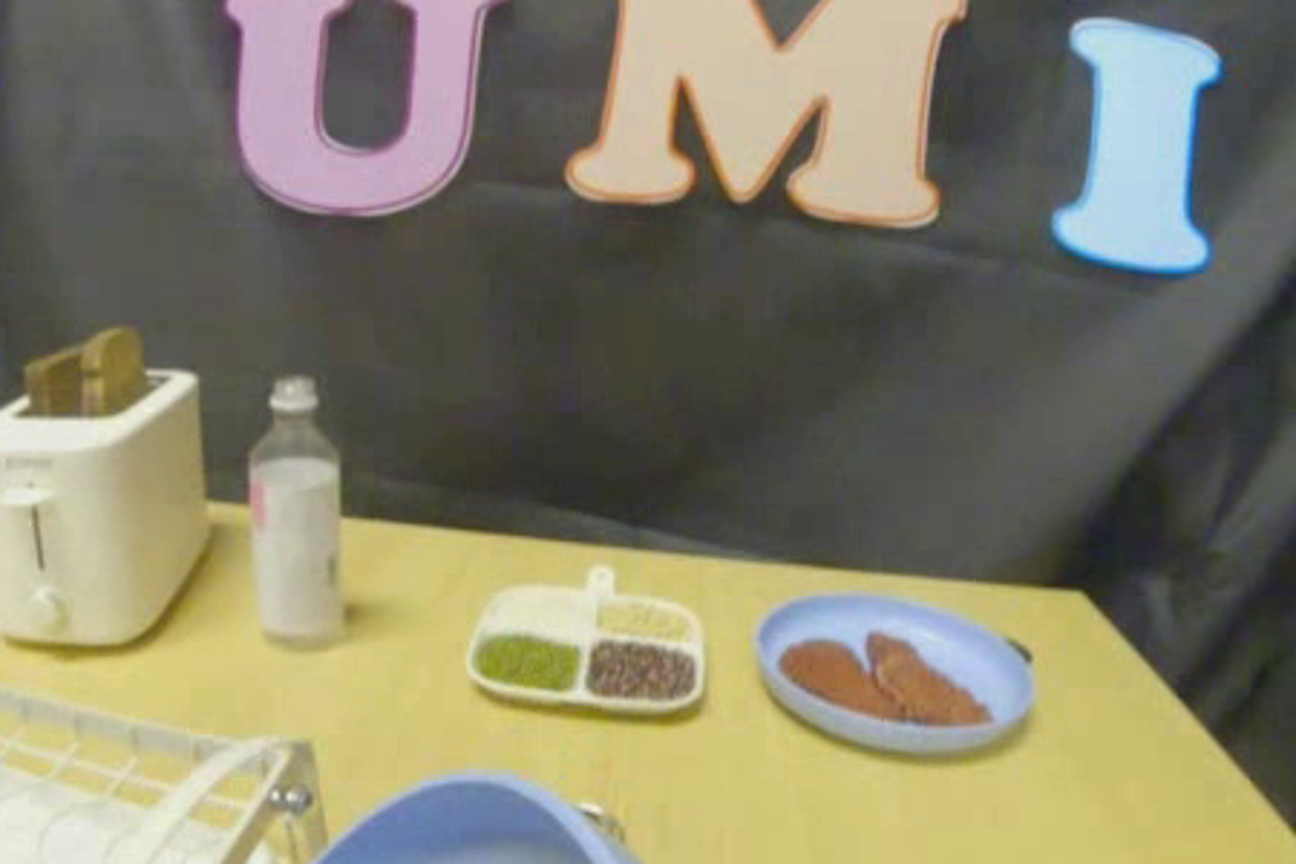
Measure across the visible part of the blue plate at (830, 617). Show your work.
Physical size ≈ 19.6 cm
Opposite edges: (756, 640), (1029, 709)
Size in pixels = √((1029 - 756)² + (709 - 640)²) = 282 px
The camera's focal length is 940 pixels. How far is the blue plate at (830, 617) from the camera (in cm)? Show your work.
Distance = focal length × physical size / size in pixels = 940 × 19.6 / 282 = 65.3 cm
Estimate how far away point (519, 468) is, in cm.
87.8
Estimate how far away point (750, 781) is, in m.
0.522
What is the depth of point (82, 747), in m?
0.432
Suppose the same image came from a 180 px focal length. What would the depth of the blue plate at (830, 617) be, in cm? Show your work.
Distance = focal length × physical size / size in pixels = 180 × 19.6 / 282 = 12.5 cm
